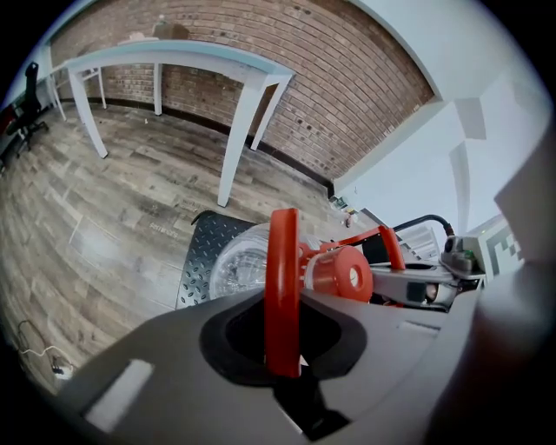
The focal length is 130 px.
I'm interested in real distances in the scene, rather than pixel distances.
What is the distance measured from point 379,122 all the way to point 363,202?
0.780 metres

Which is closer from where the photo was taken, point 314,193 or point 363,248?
point 363,248

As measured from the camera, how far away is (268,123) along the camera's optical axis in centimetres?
95.8

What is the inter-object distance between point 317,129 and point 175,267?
4.482ft

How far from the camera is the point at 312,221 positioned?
1095 millimetres

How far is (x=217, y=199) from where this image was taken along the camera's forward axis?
2.583ft

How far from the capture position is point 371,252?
57.6 centimetres

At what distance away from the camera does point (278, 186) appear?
1.081 m

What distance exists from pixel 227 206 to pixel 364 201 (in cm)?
132.4

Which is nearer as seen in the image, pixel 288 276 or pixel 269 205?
pixel 288 276

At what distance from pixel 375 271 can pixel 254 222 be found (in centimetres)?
77.0

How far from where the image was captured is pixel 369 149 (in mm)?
957

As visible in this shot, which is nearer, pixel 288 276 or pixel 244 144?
pixel 288 276

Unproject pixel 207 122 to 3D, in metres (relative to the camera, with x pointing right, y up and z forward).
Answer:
(-0.643, 0.916, 0.956)

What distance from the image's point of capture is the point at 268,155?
120.6 cm

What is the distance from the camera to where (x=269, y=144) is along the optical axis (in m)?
1.127

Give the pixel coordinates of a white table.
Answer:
(218, 69)

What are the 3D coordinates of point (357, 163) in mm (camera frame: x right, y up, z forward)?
(785, 562, 1089)
